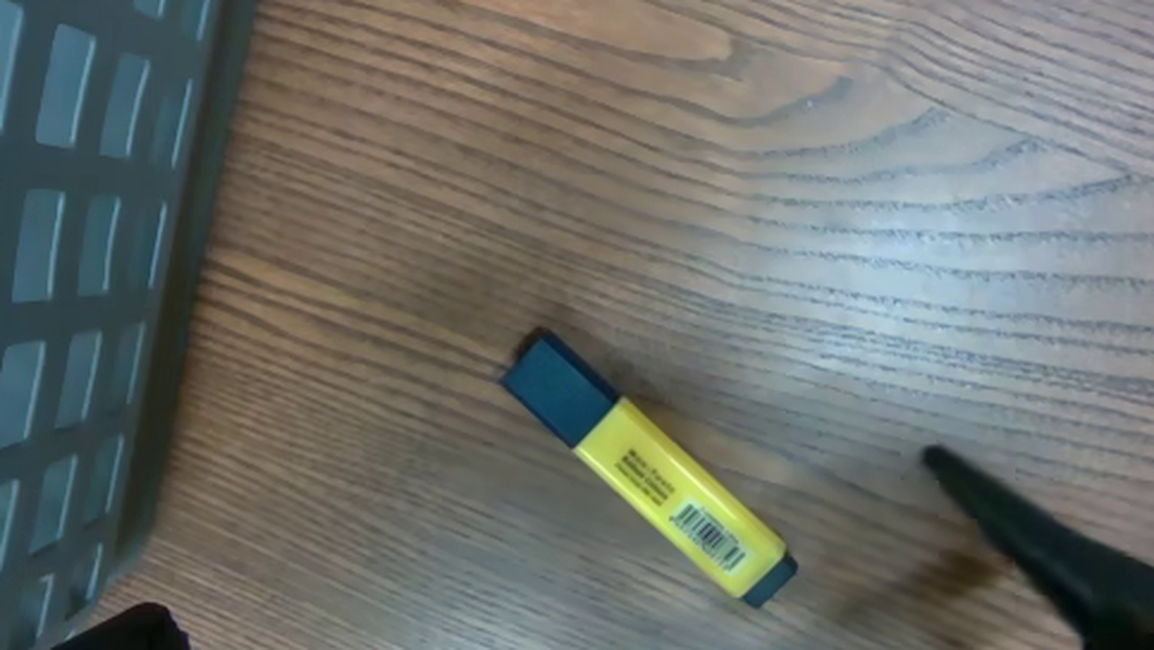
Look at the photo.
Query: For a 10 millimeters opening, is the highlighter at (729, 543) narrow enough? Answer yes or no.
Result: No.
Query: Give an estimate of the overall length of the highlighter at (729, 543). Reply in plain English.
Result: Roughly 114 millimeters at its longest.
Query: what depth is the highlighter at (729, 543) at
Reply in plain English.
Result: 254 millimeters.
